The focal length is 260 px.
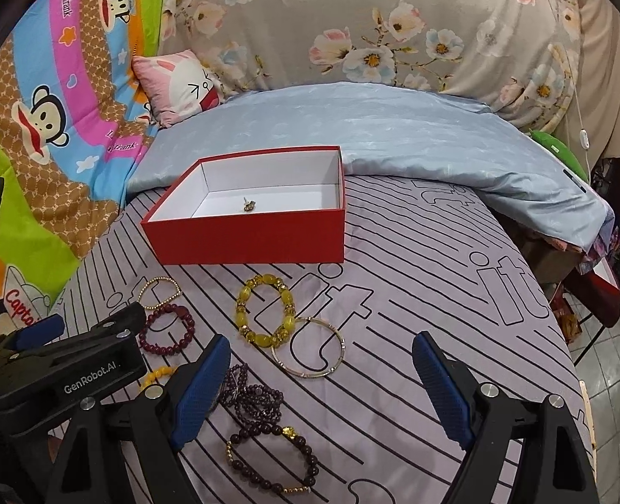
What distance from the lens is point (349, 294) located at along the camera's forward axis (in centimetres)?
24.4

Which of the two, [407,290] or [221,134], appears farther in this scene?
[221,134]

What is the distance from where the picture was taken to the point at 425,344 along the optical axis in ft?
0.316

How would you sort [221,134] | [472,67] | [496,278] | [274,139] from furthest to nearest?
1. [472,67]
2. [221,134]
3. [274,139]
4. [496,278]

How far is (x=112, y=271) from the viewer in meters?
0.293

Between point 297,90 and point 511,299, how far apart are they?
1067 millimetres

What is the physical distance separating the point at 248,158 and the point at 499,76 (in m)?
1.127

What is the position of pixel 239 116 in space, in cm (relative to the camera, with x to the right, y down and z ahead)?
(-22.0, -41.8, 71.6)

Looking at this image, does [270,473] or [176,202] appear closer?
[270,473]

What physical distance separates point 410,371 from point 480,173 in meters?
0.385

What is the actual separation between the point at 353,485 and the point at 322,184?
387 millimetres

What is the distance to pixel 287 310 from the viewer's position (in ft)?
0.735

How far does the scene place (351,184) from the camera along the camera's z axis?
40.3 centimetres

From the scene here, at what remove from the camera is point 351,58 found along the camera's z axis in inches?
34.52

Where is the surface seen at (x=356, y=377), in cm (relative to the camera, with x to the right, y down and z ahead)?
(3.5, 9.6, 18.3)

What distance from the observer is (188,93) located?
79.6 centimetres

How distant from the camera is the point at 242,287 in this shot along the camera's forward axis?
0.259 metres

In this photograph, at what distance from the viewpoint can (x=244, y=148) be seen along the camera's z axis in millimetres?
478

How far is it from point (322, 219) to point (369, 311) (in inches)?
3.69

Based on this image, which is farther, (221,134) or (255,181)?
(221,134)

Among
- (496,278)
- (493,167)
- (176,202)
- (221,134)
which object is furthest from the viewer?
(221,134)

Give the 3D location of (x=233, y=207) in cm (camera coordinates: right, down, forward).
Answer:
(-11.4, -6.7, 37.8)

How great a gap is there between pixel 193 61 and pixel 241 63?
0.215 meters
